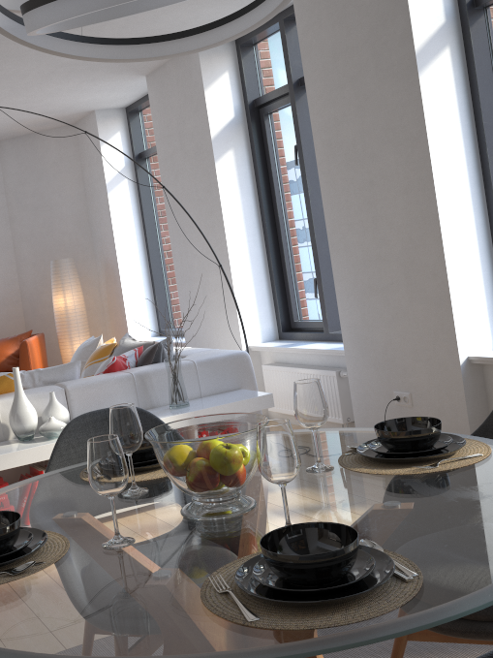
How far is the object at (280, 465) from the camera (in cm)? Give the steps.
Edges: (286, 420), (286, 524)
True span ≈ 20.1 cm
Span in pixels = 524 - 420 = 104 px
Focal length ≈ 860 px
Distance from the camera = focal length · true span / span in pixels = 860 · 20.1 / 104 = 166.2 cm
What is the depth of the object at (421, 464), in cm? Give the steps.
Edges: (338, 461), (485, 458)
True span ≈ 36.3 cm
Span in pixels = √((485 - 338)² + (461 - 458)²) = 147 px
Distance from the camera = focal length · true span / span in pixels = 860 · 36.3 / 147 = 212.4 cm
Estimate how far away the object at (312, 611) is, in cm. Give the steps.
Edges: (200, 593), (421, 587)
True span ≈ 36.5 cm
Span in pixels = √((421 - 200)² + (593 - 587)²) = 221 px
Distance from the camera = focal length · true span / span in pixels = 860 · 36.5 / 221 = 142.0 cm
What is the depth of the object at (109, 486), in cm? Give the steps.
Edges: (103, 435), (117, 550)
True span ≈ 23.9 cm
Span in pixels = √((117 - 103)² + (550 - 435)²) = 116 px
Distance from the camera = focal length · true span / span in pixels = 860 · 23.9 / 116 = 177.2 cm
